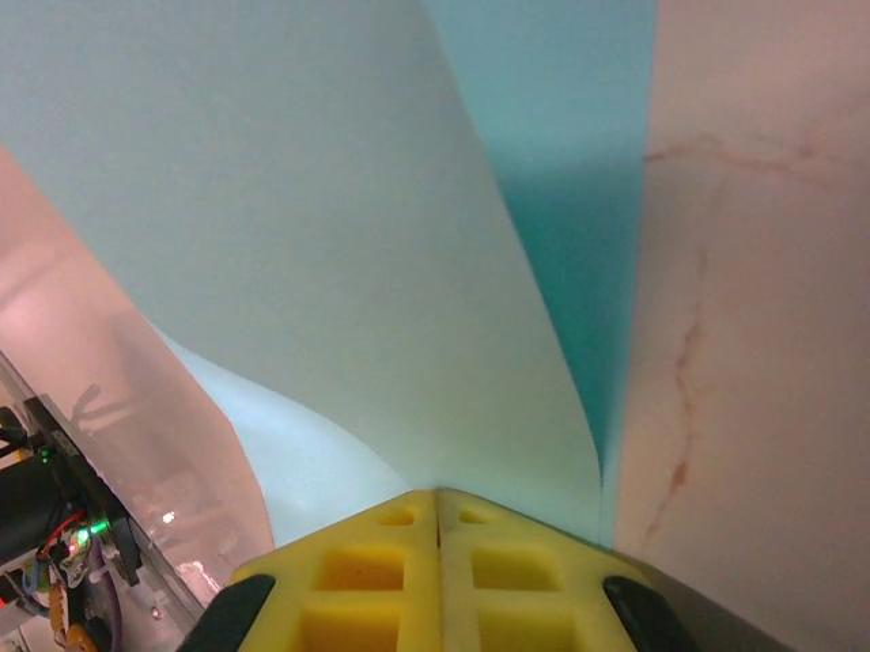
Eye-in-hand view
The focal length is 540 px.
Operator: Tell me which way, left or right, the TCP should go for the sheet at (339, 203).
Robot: Left
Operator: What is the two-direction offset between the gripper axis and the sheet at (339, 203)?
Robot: 16 millimeters left, then 52 millimeters up
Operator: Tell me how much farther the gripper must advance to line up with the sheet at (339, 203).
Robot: 13 millimeters
